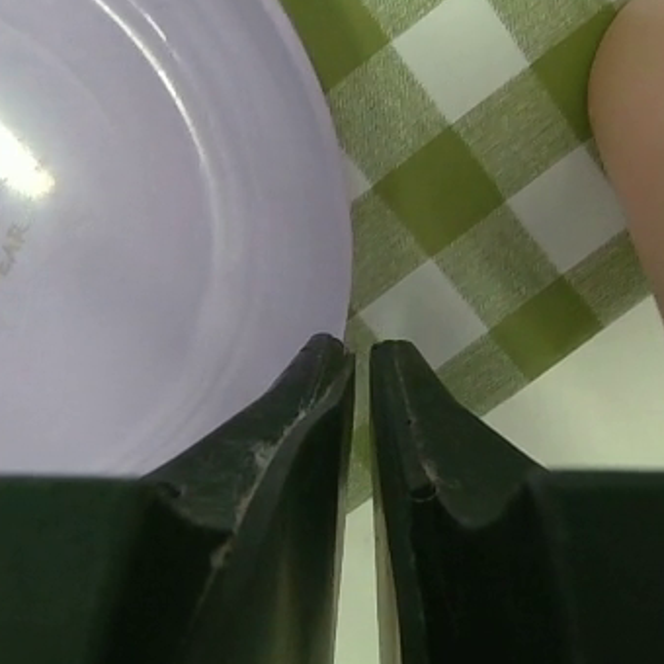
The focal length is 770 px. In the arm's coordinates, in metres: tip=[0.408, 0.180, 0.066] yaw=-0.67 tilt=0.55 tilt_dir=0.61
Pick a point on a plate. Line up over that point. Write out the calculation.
Plate: pixel (53, 233)
Spot straight below the gripper: (334, 285)
Error right in the picture ≈ -0.064 m
Error up in the picture ≈ 0.013 m
Picture right, in the arm's axes = (cos(yaw), sin(yaw)) = (cos(-0.67), sin(-0.67)) = (0.784, -0.621)
Picture up, in the arm's axes = (-sin(yaw), cos(yaw)) = (0.621, 0.784)
Move = error right × picture right + error up × picture up = -0.064 × (0.784, -0.621) + 0.013 × (0.621, 0.784) = (-0.042, 0.050) m
Goal = tip + move = (0.408, 0.180) + (-0.042, 0.050) = (0.366, 0.230) m
Distance to move = √((-0.042)² + 0.050²) = 0.065 m
Lined up before moving (within 0.02 m)? 0.065 ≥ 0.02, so no
